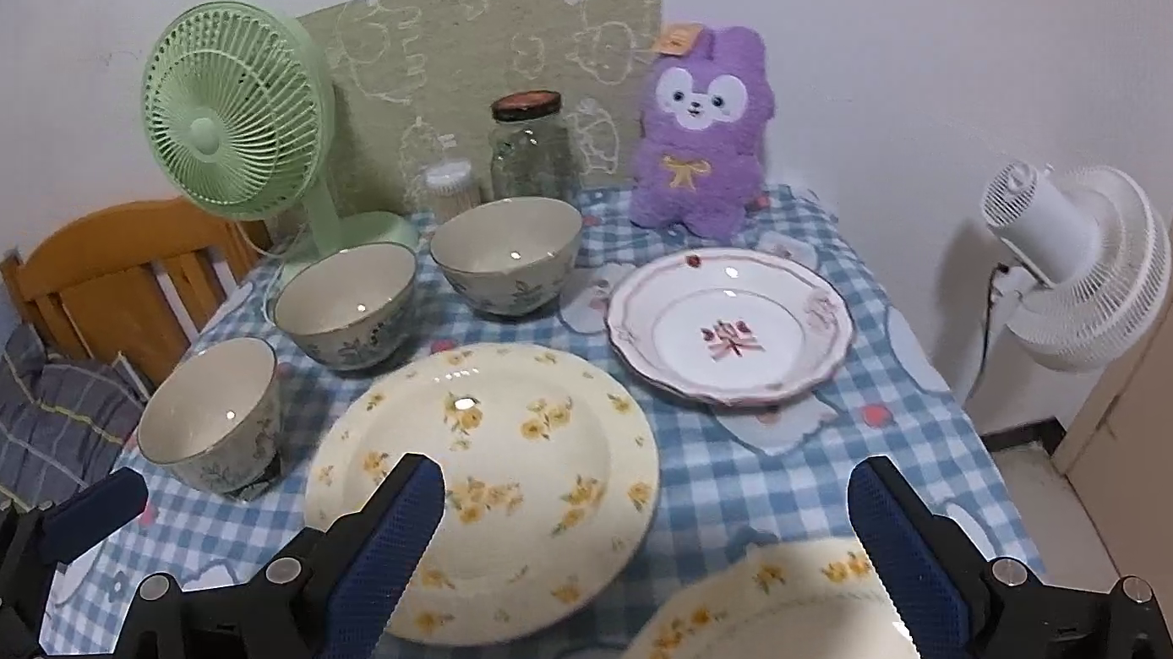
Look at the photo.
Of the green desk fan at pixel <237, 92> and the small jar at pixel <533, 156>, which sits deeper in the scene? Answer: The small jar
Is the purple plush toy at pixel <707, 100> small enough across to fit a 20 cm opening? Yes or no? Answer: Yes
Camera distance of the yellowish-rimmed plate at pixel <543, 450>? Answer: 30.7 cm
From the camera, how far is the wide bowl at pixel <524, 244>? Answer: 44.8 cm
